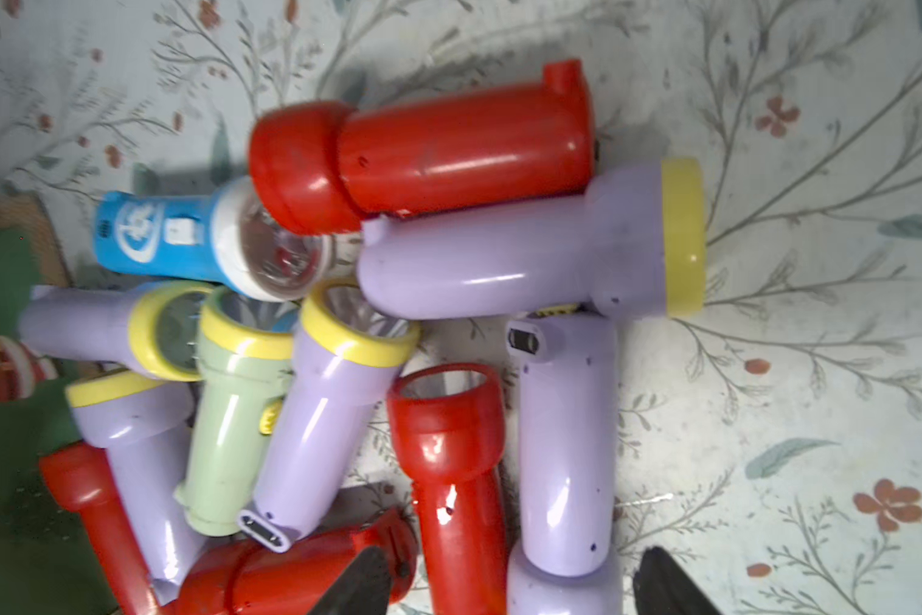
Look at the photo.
Q1. Distance the end effector must still advance to draw even with the lilac flashlight at pixel (568, 446)?
A1. 48 mm

Q2. How far off are the gripper fingertips from the red flashlight at pixel (457, 516)?
A2. 70 mm

Q3. Left or right of the gripper: the lilac flashlight at pixel (568, 446)?
A3. Right

